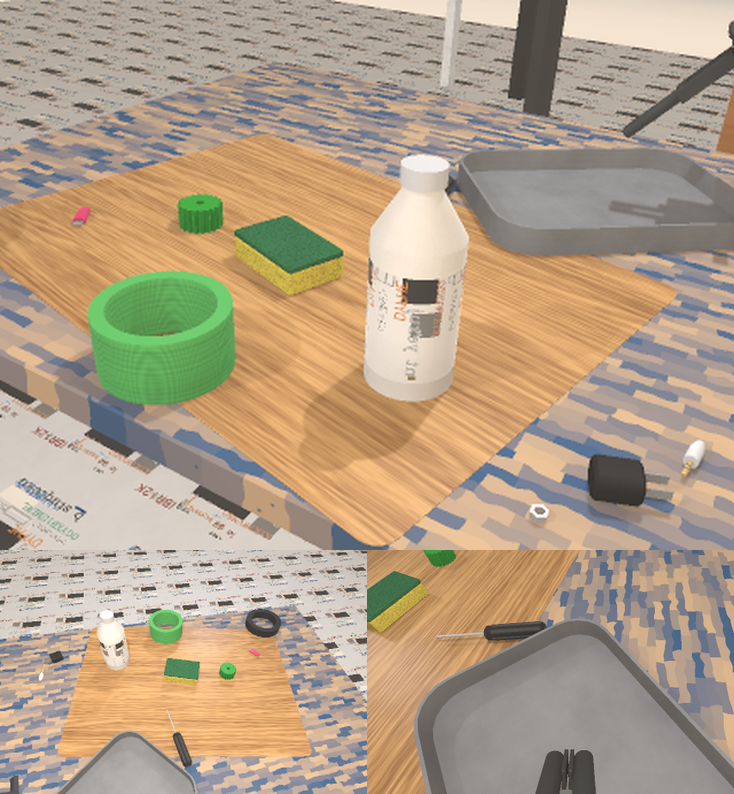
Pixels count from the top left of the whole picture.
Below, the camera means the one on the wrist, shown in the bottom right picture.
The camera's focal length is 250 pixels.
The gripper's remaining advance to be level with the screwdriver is 163 mm.
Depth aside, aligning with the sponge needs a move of 256 mm to the left and 110 mm up.
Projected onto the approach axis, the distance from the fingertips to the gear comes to 289 mm.
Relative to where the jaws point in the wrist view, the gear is 194 mm up.
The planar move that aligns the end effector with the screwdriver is 83 mm to the left and 71 mm up.
